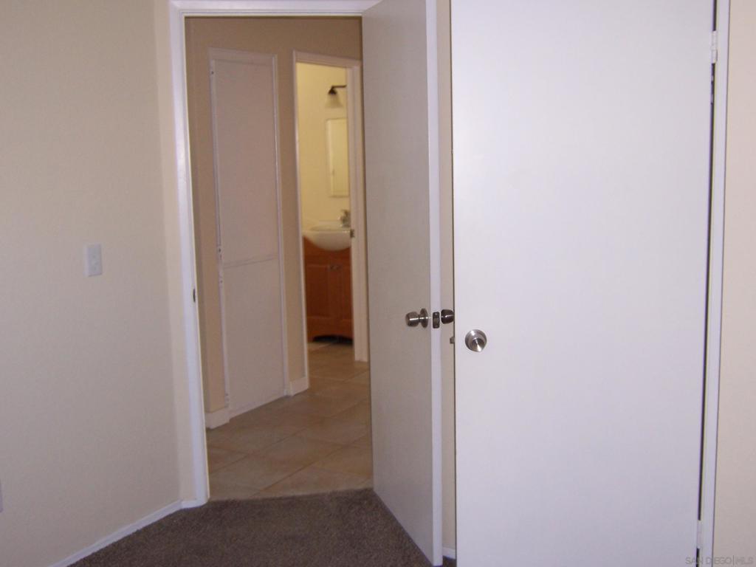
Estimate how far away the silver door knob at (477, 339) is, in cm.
255.0
